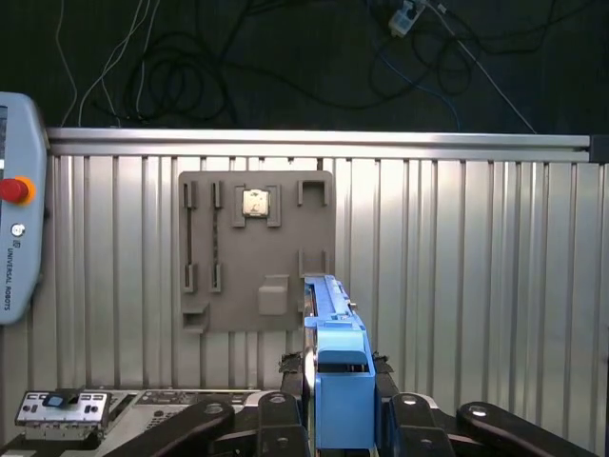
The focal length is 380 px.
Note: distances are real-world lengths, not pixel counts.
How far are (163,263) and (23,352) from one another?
0.755 feet

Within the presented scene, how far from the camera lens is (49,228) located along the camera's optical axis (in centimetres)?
50.8

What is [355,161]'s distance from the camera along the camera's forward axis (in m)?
0.516

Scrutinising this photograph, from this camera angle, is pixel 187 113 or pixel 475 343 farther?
pixel 187 113

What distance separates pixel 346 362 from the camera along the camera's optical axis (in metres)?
0.133

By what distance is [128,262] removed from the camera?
1.685ft

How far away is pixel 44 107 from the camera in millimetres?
1331

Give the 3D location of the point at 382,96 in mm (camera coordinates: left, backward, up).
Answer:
(-275, -1331, 484)

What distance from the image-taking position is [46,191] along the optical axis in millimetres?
506

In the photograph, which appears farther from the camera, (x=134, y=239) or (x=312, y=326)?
(x=134, y=239)

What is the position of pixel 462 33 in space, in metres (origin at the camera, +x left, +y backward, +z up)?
(-0.563, -1.325, 0.709)

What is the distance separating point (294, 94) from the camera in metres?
1.323

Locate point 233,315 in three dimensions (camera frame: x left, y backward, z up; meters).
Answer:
(0.096, -0.512, -0.112)

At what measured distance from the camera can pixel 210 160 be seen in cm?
51.0

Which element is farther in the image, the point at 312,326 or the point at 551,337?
the point at 551,337

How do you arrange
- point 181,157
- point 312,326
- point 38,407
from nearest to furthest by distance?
point 312,326 → point 38,407 → point 181,157

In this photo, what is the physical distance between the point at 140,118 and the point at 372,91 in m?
0.829

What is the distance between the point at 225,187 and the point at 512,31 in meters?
1.357

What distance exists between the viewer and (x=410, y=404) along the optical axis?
10.5 centimetres

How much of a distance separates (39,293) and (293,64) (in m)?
1.101

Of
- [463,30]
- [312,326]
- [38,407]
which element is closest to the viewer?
[312,326]

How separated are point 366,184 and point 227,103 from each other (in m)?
0.963

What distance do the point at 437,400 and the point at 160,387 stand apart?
1.273ft
